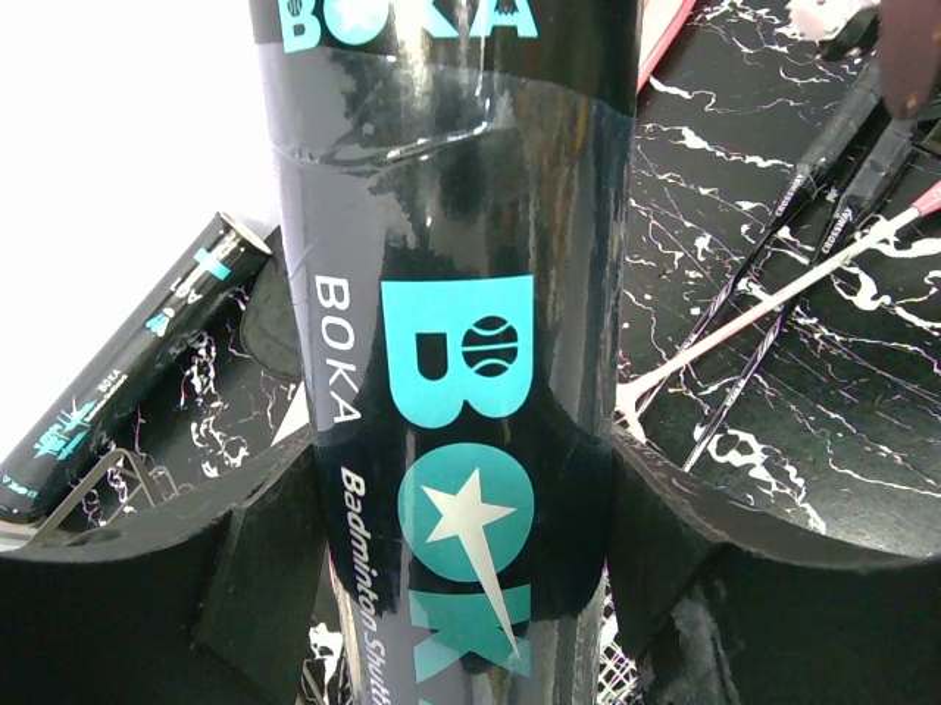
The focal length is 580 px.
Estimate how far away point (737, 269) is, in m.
0.400
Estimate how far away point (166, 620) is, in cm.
6.3
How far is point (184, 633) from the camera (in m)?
0.067
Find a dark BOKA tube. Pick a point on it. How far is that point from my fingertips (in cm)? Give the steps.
Where the fingertips would meet: pixel (465, 432), depth ≈ 14.9 cm
Dark BOKA tube: pixel (452, 135), depth ≈ 8.0 cm
Forward = object depth - fingertip depth = 8.0 - 14.9 = -6.9 cm
Right of the fingertips ≈ -0.1 cm
Down from the fingertips ≈ -5.0 cm
Straight-line distance = √(forward² + right² + down²) = √((-6.9)² + (-0.1)² + (-5.0)²) = 8.5 cm
